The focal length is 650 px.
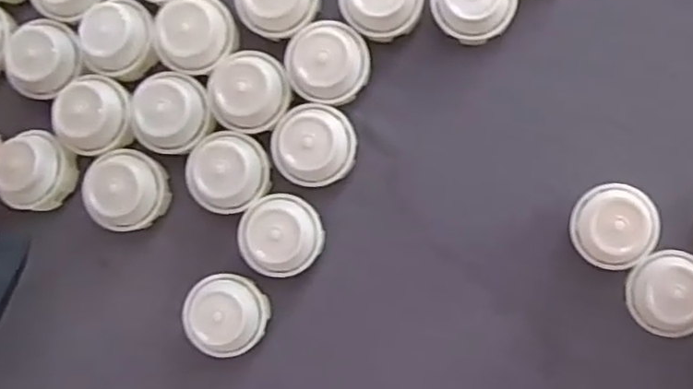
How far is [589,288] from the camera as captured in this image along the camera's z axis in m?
0.493

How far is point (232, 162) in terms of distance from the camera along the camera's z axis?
0.534 metres

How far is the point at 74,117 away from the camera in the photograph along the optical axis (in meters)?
0.584

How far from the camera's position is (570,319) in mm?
497

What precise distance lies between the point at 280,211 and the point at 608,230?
0.251 metres

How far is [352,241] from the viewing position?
527 millimetres

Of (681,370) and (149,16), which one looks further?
(149,16)

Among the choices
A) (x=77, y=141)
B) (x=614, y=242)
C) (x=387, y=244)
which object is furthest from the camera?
(x=77, y=141)

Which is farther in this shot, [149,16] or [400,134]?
[149,16]

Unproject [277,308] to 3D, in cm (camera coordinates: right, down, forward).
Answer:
(-5.3, 9.5, 54.1)

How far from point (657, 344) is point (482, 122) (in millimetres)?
223

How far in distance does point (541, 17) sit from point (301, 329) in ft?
1.054

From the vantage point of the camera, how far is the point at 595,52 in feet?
1.660

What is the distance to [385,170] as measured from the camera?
0.522 m

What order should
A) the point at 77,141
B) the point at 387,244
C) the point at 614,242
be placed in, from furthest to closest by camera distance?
the point at 77,141 > the point at 387,244 > the point at 614,242

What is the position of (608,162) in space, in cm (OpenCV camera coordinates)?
(21.3, -2.6, 50.4)

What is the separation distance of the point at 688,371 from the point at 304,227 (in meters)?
0.319

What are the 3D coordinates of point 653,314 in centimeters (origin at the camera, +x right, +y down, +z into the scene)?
(23.0, 9.0, 45.3)

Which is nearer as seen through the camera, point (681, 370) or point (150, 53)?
point (681, 370)

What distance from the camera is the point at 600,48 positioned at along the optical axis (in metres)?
0.506

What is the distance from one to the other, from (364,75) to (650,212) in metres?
0.248

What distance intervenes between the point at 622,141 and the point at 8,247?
19.37 inches

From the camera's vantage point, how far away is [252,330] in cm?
52.4
